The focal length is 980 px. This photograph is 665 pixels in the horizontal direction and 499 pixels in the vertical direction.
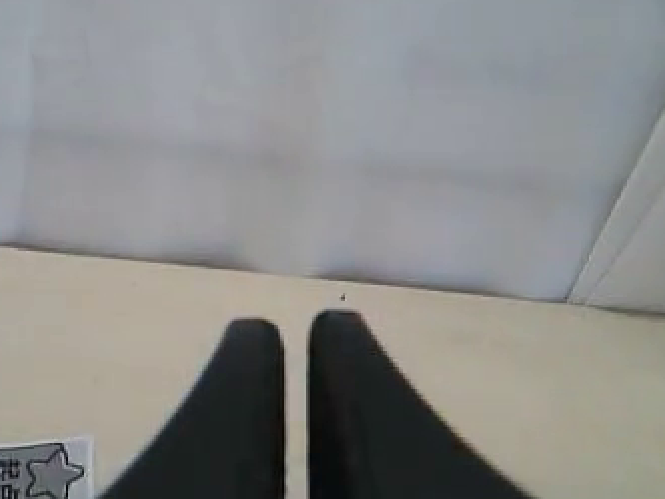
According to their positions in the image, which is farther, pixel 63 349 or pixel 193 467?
pixel 63 349

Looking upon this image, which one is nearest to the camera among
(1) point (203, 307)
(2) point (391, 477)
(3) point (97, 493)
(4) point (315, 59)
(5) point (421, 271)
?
(2) point (391, 477)

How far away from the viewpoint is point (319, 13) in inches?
27.37

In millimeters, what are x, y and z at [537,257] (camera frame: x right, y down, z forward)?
(172, 6, 852)

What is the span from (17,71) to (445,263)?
387mm

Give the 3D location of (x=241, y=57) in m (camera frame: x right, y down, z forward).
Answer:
(-0.067, -0.142, 0.716)

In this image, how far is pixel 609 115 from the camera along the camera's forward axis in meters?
0.760

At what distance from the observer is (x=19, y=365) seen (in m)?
0.721

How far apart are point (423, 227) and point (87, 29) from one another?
1.047 ft

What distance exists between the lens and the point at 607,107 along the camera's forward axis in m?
0.755

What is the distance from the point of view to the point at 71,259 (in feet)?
2.698

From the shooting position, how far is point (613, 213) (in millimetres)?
816

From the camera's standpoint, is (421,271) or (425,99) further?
(421,271)

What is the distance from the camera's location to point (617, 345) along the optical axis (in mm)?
850

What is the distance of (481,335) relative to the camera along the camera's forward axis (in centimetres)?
83.0

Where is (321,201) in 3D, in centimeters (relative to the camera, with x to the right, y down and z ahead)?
(-0.9, -3.9, 80.9)

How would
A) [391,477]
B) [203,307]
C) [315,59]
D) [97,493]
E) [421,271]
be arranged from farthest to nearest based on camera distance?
1. [421,271]
2. [203,307]
3. [315,59]
4. [97,493]
5. [391,477]

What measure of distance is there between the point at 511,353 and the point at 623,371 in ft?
0.295

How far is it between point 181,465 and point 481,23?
2.165ft

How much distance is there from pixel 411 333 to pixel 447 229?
9.1 centimetres

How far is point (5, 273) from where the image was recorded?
79.6 cm

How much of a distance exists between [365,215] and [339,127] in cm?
9.1

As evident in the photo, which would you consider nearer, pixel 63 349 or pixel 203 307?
pixel 63 349
